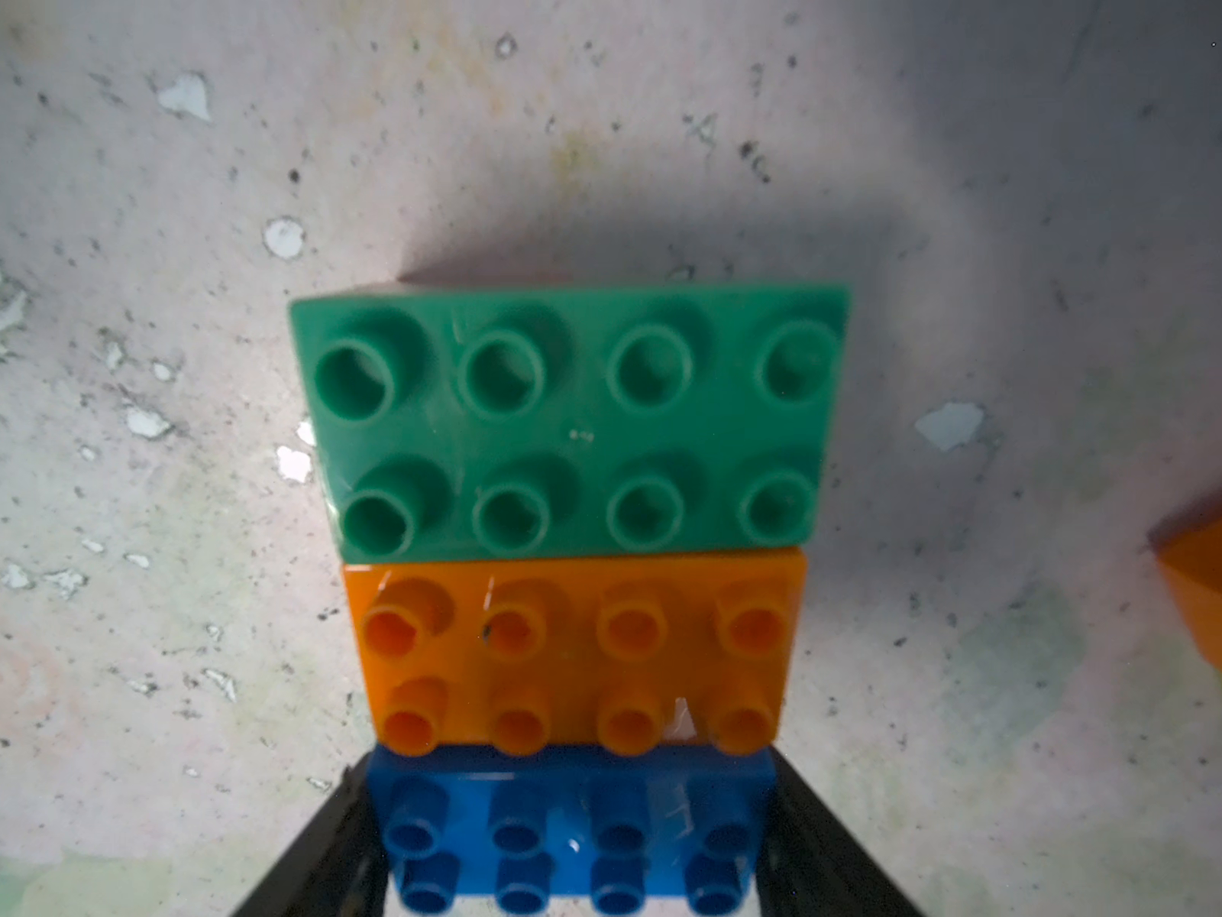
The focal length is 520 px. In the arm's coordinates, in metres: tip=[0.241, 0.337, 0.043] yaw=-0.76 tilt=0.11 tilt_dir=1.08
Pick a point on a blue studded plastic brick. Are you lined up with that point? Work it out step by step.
Blue studded plastic brick: pixel (572, 819)
Spot straight below the gripper: (558, 765)
Gap right in the picture ≈ 0.003 m
Gap up in the picture ≈ 0.003 m
Picture right, in the arm's axes = (cos(yaw), sin(yaw)) = (cos(-0.76), sin(-0.76)) = (0.725, -0.689)
Picture up, in the arm's axes = (-sin(yaw), cos(yaw)) = (0.689, 0.725)
Move = gap right × picture right + gap up × picture up = 0.003 × (0.725, -0.689) + 0.003 × (0.689, 0.725) = (0.004, 0.000) m
Target = tip + move = (0.241, 0.337) + (0.004, 0.000) = (0.245, 0.337) m
Distance to move = √(0.004² + 0.000²) = 0.004 m
Lined up (within 0.02 m)? 0.004 < 0.02, so yes
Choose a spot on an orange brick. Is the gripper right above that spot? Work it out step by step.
Orange brick: pixel (515, 657)
Spot straight below the gripper: (558, 765)
Gap right in the picture ≈ -0.005 m
Gap up in the picture ≈ 0.035 m
Picture right, in the arm's axes = (cos(yaw), sin(yaw)) = (cos(-0.76), sin(-0.76)) = (0.725, -0.689)
Picture up, in the arm's axes = (-sin(yaw), cos(yaw)) = (0.689, 0.725)
Move = gap right × picture right + gap up × picture up = -0.005 × (0.725, -0.689) + 0.035 × (0.689, 0.725) = (0.020, 0.029) m
Target = tip + move = (0.241, 0.337) + (0.020, 0.029) = (0.261, 0.366) m
Distance to move = √(0.020² + 0.029²) = 0.035 m
Lined up (within 0.02 m)? 0.035 ≥ 0.02, so no
